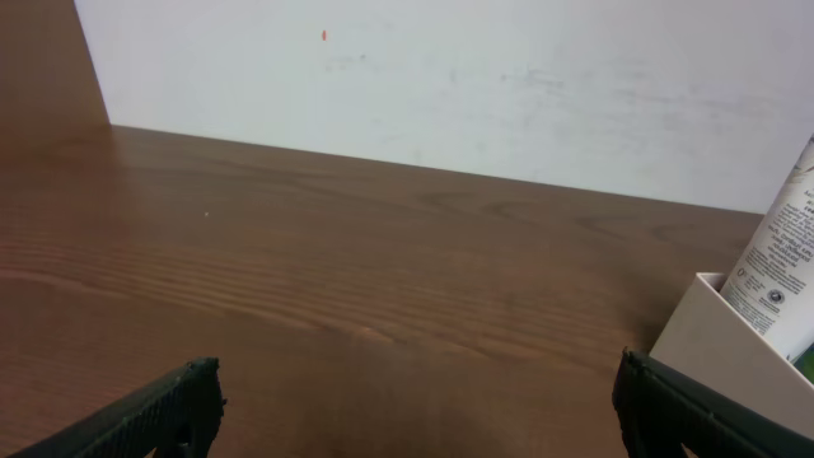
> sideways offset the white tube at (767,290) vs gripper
The TCP must translate sideways to align with the white tube at (767,290), by 20.8 centimeters right.
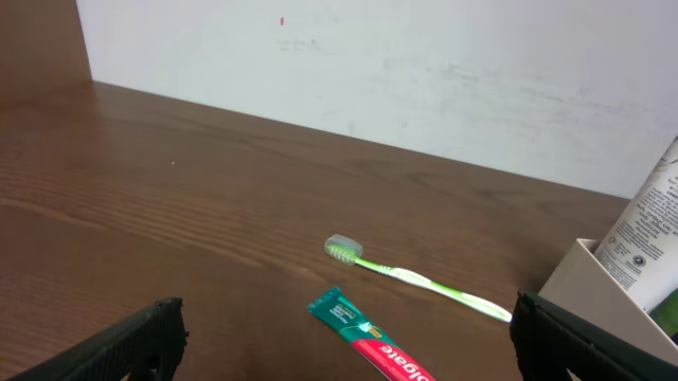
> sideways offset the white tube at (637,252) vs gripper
The TCP must translate sideways to align with the white tube at (637,252), by 21.2 centimeters right.
